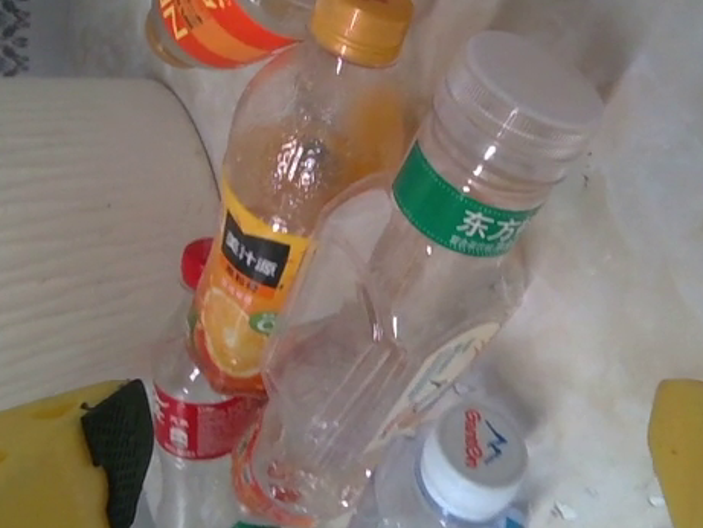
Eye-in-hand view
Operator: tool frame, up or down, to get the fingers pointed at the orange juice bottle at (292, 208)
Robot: For pointing at the orange juice bottle at (292, 208), the required vertical shift in the gripper's frame is down.
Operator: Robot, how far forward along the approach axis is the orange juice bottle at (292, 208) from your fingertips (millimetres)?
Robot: Along where the gripper points, the separation between its tips and the orange juice bottle at (292, 208) is 117 mm.
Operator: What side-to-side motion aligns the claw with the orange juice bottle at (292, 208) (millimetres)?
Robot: Laterally, the orange juice bottle at (292, 208) lies away from the gripper tips by 37 mm left.
